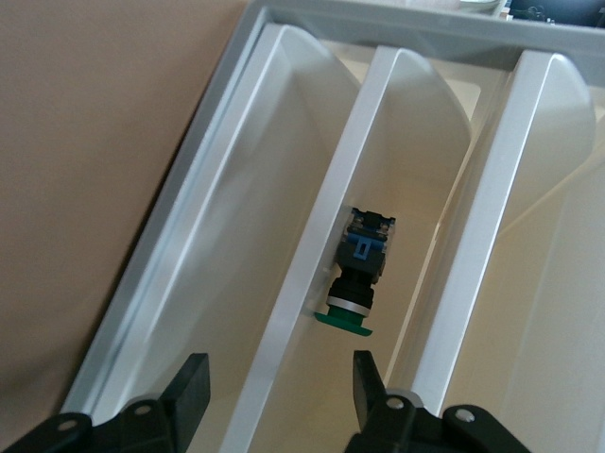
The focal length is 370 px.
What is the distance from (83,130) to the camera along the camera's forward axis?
0.14 meters

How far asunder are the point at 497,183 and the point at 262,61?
13.4 centimetres

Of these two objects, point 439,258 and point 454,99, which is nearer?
point 439,258

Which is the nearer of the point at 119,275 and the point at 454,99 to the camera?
the point at 119,275

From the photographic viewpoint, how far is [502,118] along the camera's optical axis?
0.16m

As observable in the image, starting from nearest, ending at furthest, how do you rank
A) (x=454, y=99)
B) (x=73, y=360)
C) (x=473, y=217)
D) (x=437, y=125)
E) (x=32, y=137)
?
1. (x=32, y=137)
2. (x=473, y=217)
3. (x=73, y=360)
4. (x=454, y=99)
5. (x=437, y=125)

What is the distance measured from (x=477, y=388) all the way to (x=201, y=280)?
0.715 feet

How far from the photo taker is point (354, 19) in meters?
0.18

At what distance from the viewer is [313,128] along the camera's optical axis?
288mm

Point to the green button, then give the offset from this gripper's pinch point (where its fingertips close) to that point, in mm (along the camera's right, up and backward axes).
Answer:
(358,273), offset (45, 35, -72)

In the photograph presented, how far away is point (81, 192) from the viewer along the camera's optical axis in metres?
0.15

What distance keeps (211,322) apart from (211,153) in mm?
112

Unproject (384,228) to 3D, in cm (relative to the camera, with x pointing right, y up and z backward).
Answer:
(5.1, 0.1, -23.5)

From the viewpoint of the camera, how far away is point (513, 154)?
0.16 m

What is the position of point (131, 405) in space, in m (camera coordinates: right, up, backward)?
(-0.054, -0.055, -0.114)

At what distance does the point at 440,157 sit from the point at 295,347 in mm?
187

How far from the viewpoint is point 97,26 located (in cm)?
13.3

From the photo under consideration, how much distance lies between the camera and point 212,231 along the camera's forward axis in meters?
0.20
